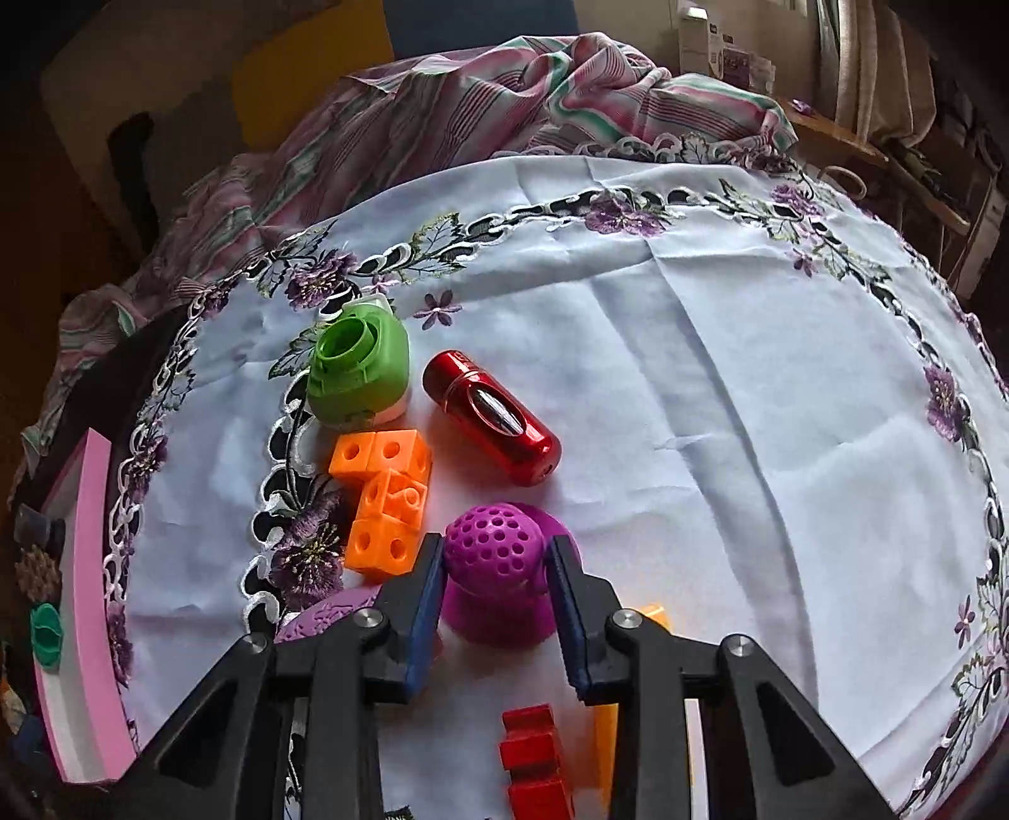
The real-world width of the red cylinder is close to 0.023 metres.
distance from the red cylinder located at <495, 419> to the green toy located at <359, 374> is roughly 0.063 metres
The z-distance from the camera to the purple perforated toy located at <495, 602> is 0.119 metres.
